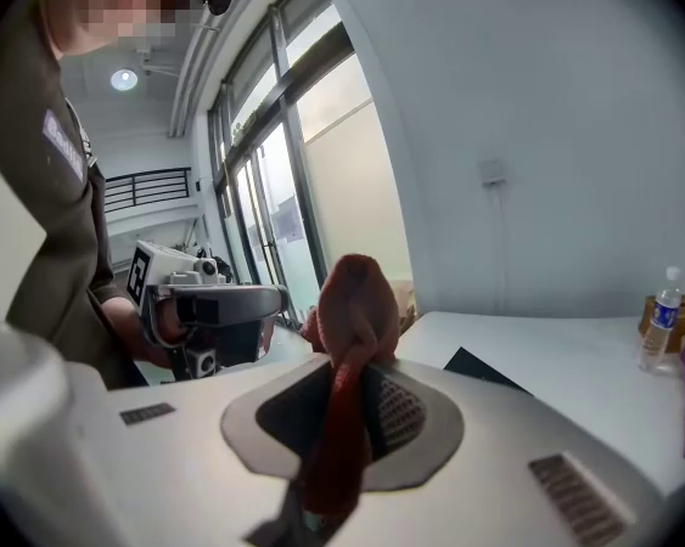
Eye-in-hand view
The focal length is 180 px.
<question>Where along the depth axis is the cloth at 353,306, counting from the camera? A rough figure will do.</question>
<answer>~10 cm</answer>
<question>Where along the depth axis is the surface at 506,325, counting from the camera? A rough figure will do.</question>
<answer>~47 cm</answer>
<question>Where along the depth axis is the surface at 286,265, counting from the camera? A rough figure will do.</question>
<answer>~194 cm</answer>
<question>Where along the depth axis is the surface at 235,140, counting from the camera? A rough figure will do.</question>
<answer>~183 cm</answer>
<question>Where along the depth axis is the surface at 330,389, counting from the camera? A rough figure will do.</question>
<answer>~10 cm</answer>
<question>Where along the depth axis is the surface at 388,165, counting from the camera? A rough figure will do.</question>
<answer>~99 cm</answer>
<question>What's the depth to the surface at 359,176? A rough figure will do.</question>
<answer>~114 cm</answer>
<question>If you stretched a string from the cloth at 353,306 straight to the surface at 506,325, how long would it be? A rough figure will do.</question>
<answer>~65 cm</answer>
